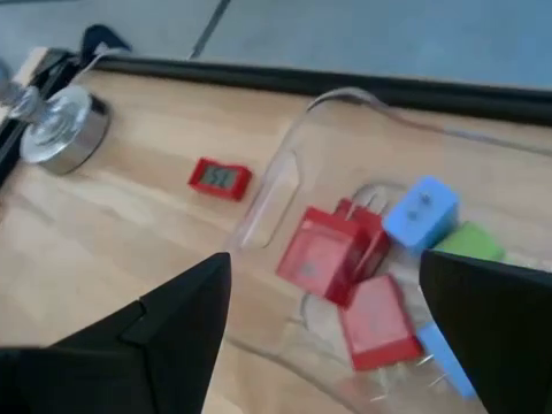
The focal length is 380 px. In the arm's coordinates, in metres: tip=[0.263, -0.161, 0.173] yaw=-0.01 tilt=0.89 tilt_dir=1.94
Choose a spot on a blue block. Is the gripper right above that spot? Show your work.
Blue block: at (420, 220)
Where the gripper would land: (414, 331)
Error right in the image ≈ 0.015 m
Error up in the image ≈ 0.064 m
Image right, in the arm's axes = (cos(yaw), sin(yaw)) = (cos(-0.01), sin(-0.01)) = (1.000, -0.010)
Image up, in the arm's axes = (-sin(yaw), cos(yaw)) = (0.010, 1.000)
Move = error right × image right + error up × image up = 0.015 × (1.000, -0.010) + 0.064 × (0.010, 1.000) = (0.016, 0.064) m
Goal = tip + move = (0.263, -0.161) + (0.016, 0.064) = (0.279, -0.097) m
Distance to move = √(0.016² + 0.064²) = 0.066 m
Lined up (within 0.02 m)? 0.066 ≥ 0.02, so no
